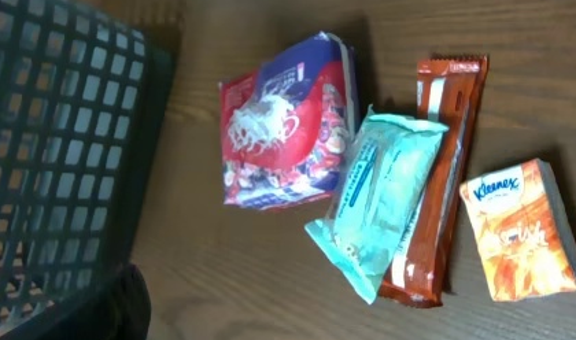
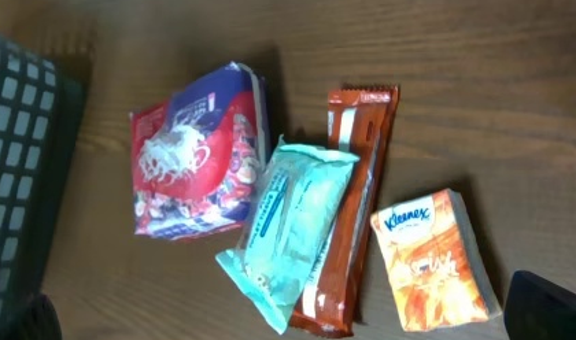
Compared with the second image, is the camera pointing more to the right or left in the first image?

Left.

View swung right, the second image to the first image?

No.

